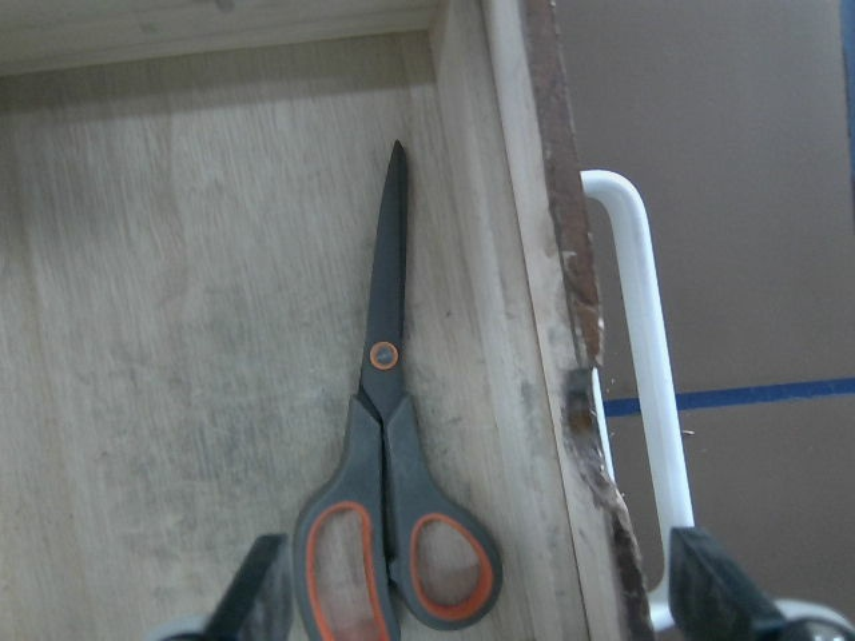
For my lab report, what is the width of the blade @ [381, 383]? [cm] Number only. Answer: 1.2
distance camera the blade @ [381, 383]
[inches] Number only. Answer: 9.0
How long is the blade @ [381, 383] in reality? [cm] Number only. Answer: 9.1
